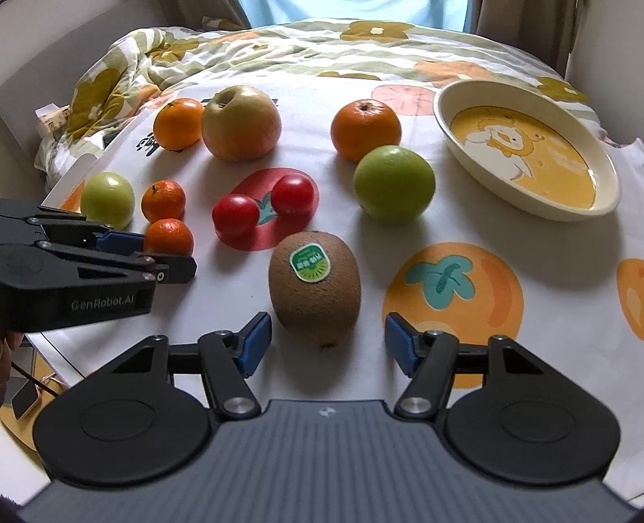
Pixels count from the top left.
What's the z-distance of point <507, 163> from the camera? Approximately 22.8 cm
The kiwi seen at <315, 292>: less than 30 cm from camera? Yes
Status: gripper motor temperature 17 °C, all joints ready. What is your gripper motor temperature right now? 17 °C
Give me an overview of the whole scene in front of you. Several round fruits, including a brown kiwi with a green sticker, orange fruits, green fruits and two small red ones, are spread on a white surface printed with fruit pictures. A pale bowl with a yellow inside and a cartoon animal sits at the upper right, and behind everything is floral bedding. Your black gripper with blue-tipped fingers is at the bottom, and another dark gripper reaches in from the left.
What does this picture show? It shows a black gripper with blue tips facing a kiwi, other round fruits and a bowl on a fruit-printed white surface, with a second gripper at the left.
